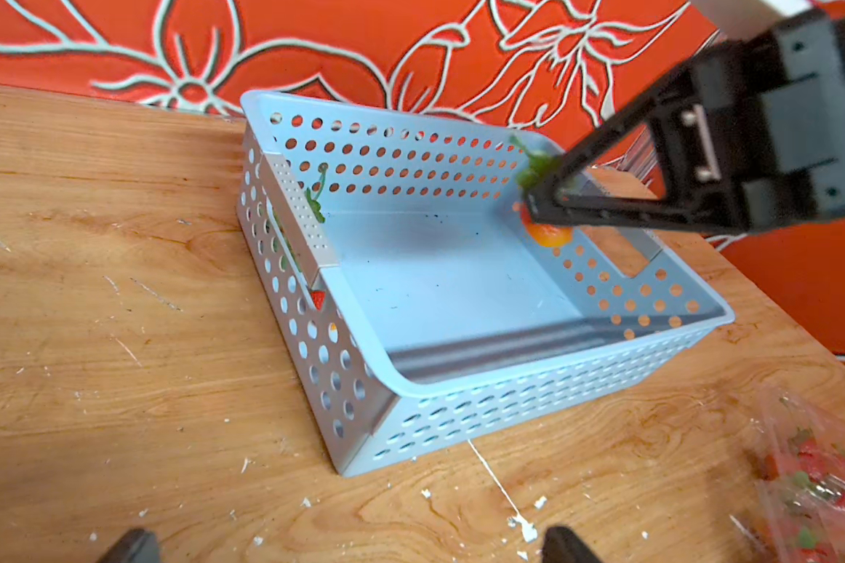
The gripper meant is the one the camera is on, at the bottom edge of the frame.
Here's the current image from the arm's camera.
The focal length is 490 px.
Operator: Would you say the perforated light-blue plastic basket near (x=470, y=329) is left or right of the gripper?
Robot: Right
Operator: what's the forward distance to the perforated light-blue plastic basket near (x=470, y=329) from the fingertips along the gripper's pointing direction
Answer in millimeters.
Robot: 227mm
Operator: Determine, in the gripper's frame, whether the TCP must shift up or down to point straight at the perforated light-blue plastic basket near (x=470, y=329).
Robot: Down
